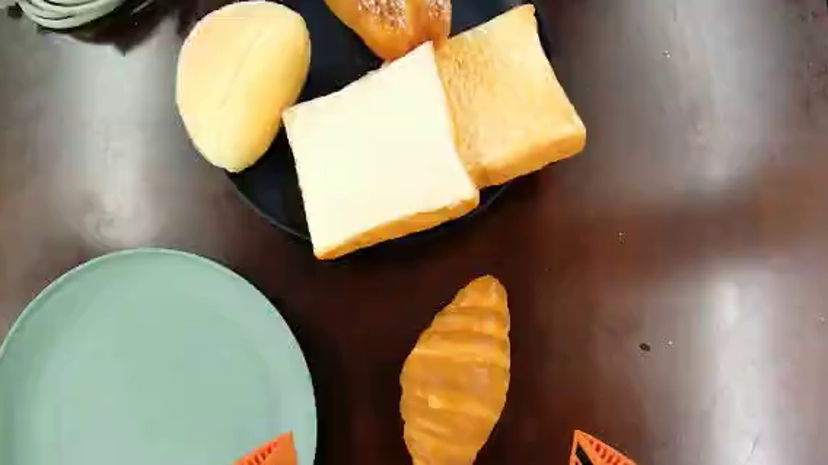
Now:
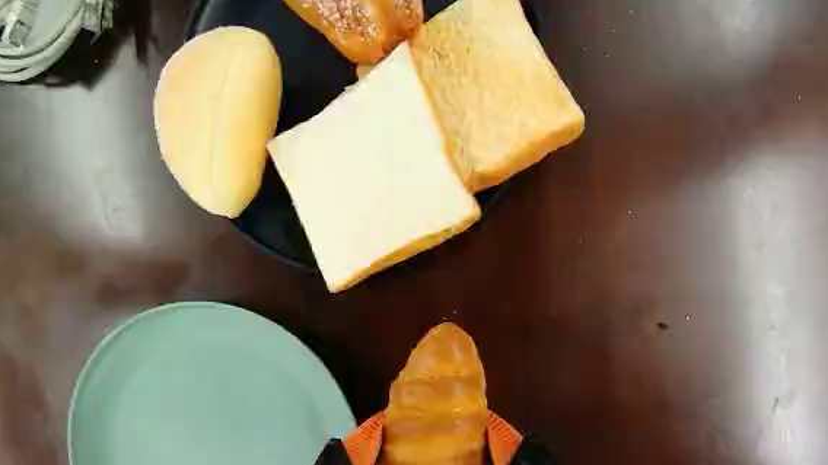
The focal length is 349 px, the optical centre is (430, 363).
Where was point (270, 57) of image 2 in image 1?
[302, 36]
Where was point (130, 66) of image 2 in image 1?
[168, 36]
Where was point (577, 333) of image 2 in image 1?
[561, 342]
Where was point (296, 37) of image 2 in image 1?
[329, 34]
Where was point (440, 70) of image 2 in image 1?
[459, 76]
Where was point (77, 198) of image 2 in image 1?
[80, 141]
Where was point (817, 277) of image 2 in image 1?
[794, 320]
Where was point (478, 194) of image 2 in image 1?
[480, 188]
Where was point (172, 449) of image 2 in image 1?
[103, 410]
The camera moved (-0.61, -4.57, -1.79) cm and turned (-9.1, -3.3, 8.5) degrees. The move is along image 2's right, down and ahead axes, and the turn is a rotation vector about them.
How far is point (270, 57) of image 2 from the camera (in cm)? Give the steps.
In image 1: (302, 36)
Lens distortion: small
With the camera's turn undone = (302, 36) rotated by (9.1, 3.3, -8.5) degrees = (245, -49)
Parallax in y = -49 − 57 = -106 px
Pixels from centre = -49 − 363 = -412 px
Depth = (focal length × move down − pixels from centre × move ahead) / parallax = (349 × (-4.57) − (-412) × (-1.79)) / (-106) = (-1594.93 − 737.48) / (-106) = -2332.41 / (-106) = 22.0 cm
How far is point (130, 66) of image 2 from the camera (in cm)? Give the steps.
In image 1: (168, 36)
Lens distortion: too large to triangulate
Estimated depth ≈ 26.6 cm
